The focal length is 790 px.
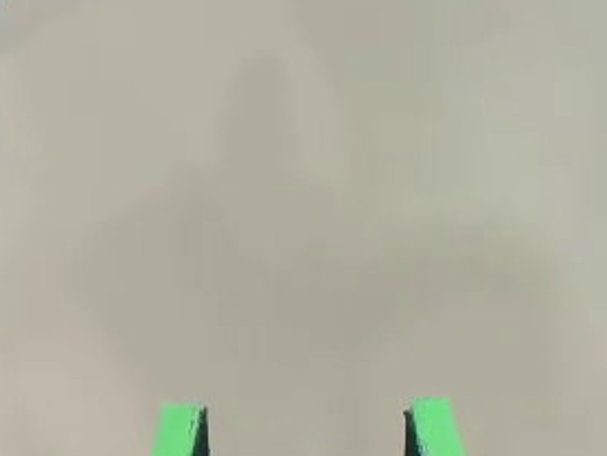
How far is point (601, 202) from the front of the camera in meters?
0.528

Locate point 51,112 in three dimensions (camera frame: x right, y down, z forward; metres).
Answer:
(-0.194, -0.089, 0.589)

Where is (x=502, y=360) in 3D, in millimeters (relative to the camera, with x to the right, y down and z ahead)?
(119, 79, 462)

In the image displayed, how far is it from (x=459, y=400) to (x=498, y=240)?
0.118 metres

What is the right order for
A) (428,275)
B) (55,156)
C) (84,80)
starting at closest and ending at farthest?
(428,275), (55,156), (84,80)

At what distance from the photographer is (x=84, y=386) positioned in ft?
1.504

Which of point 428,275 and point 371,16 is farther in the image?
point 371,16

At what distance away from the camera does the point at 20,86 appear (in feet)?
1.995

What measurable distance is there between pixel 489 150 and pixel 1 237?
34.8cm

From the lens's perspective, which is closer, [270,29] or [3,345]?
[3,345]

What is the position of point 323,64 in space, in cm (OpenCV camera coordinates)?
(1.5, -12.6, 60.8)

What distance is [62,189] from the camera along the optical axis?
54.4cm

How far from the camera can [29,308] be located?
490mm

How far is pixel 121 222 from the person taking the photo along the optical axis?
1.727 feet

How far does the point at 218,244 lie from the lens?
0.516m

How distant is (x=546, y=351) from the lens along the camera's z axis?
1.526 feet

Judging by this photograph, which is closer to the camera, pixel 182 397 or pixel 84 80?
pixel 182 397

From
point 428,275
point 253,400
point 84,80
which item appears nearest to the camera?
point 253,400

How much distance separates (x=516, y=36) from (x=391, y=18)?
104mm

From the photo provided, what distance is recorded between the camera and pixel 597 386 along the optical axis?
1.477ft

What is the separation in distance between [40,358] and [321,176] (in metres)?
0.223

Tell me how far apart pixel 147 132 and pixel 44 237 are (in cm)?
11.1

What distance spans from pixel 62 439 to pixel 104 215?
16.0 cm
